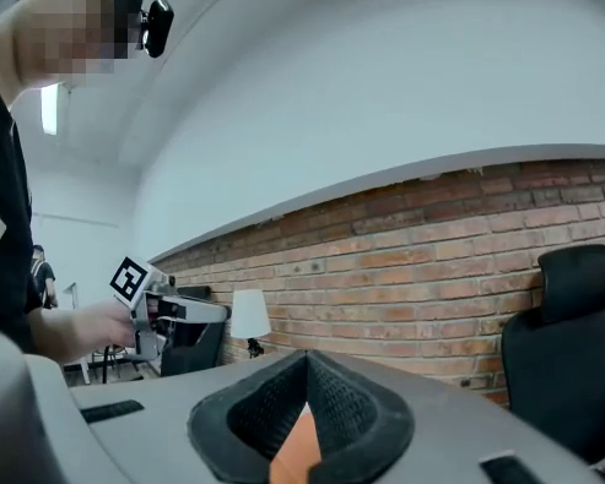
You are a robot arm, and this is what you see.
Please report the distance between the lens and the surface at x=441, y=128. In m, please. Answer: 0.40
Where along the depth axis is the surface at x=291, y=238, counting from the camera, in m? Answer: 0.78
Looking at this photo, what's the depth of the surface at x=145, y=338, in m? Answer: 0.21
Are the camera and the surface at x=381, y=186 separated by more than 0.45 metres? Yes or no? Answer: yes
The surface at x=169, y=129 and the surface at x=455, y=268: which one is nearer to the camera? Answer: surface at x=455, y=268
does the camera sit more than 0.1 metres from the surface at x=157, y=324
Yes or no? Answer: yes
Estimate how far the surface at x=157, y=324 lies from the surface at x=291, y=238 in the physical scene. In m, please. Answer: 0.60
